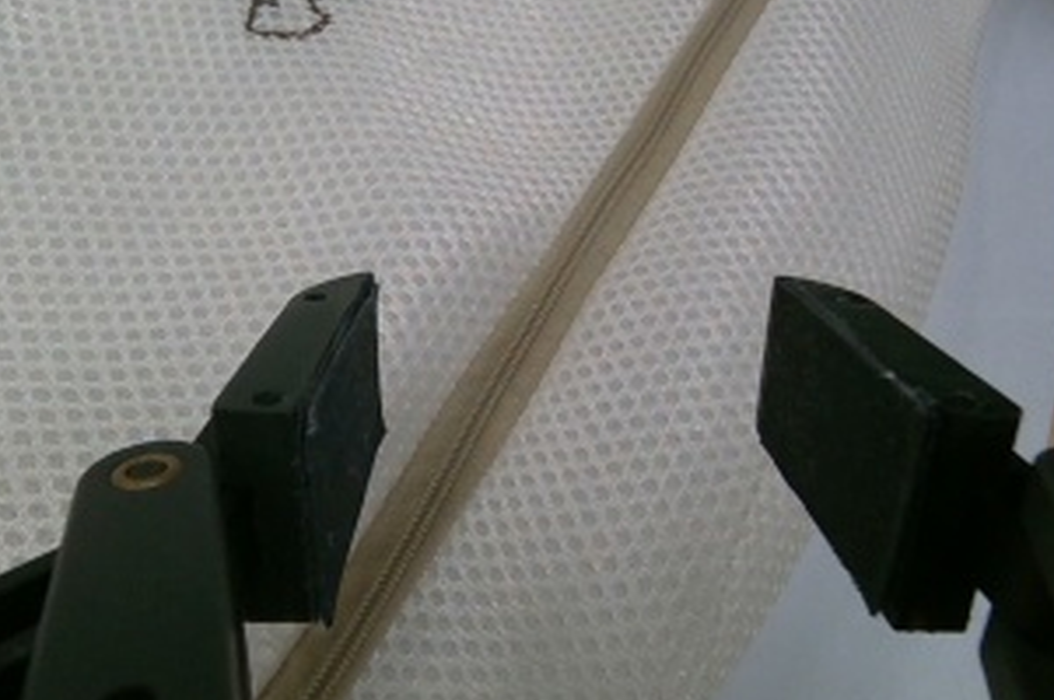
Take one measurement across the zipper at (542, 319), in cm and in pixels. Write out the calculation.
True size ≈ 1.3 cm
Edge pixels: (515, 302), (565, 334)
Size in the image = √((565 − 515)² + (334 − 302)²) = 59 px
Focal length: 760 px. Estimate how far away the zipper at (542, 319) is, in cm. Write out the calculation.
Depth = focal length × true size ÷ size in the image = 760 × 1.3 ÷ 59 = 16.7 cm
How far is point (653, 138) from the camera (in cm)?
18.1
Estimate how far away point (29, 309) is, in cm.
13.9
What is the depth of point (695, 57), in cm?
19.0
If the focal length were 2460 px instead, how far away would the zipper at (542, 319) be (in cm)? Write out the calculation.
Depth = focal length × true size ÷ size in the image = 2460 × 1.3 ÷ 59 = 54.2 cm
